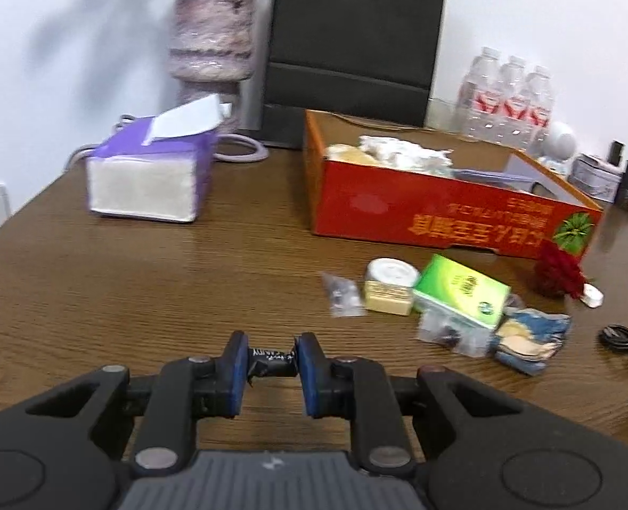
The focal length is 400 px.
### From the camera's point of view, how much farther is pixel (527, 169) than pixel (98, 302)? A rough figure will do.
My estimate is 28 centimetres.

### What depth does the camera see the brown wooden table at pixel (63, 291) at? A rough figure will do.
It's 24 centimetres away.

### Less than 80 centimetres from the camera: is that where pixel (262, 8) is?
yes

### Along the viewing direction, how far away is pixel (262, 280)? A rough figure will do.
The depth is 29 centimetres.

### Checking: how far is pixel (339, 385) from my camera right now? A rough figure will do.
The camera is 10 centimetres from pixel (339, 385).

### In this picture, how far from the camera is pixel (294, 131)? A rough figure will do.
It's roughly 58 centimetres from the lens.

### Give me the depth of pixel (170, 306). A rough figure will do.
It's 25 centimetres away.

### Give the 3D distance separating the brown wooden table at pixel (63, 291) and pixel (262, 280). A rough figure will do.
It's about 15 centimetres.

